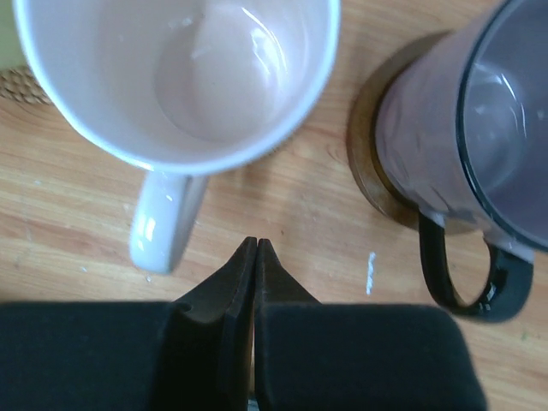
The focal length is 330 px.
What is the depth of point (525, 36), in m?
0.14
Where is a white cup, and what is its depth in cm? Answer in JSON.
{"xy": [189, 87], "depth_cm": 17.8}
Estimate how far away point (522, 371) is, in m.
0.21
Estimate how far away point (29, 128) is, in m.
0.19
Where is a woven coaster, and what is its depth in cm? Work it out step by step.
Pixel: (20, 86)
Opposite edges: (25, 66), (25, 102)
Apparent size = 102 - 66 = 36 px
True size ≈ 1.9 cm
Distance from the camera = focal length * true size / apparent size = 330 * 1.9 / 36 = 17.4 cm
